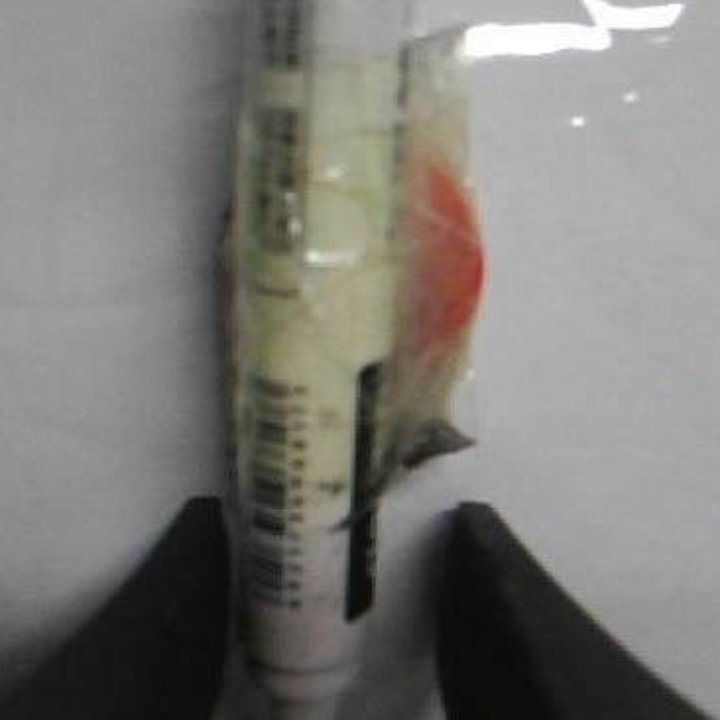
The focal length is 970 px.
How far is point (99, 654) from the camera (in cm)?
7.9
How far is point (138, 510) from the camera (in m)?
0.12
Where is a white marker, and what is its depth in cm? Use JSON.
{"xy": [315, 244], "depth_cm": 8.6}
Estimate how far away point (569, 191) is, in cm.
11.3
